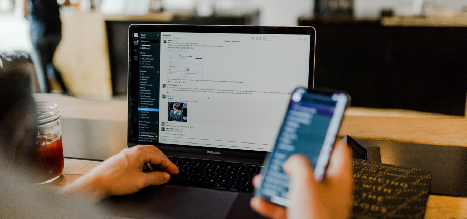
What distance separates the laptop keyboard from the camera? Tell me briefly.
Around 55.5 centimeters.
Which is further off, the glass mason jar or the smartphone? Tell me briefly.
It would be the glass mason jar.
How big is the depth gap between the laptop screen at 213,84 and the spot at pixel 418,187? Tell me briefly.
The laptop screen at 213,84 is 14.7 centimeters farther back.
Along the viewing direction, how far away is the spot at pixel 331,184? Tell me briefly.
Roughly 36.7 centimeters.
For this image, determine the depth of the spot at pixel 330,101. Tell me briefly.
The depth is 40.9 centimeters.
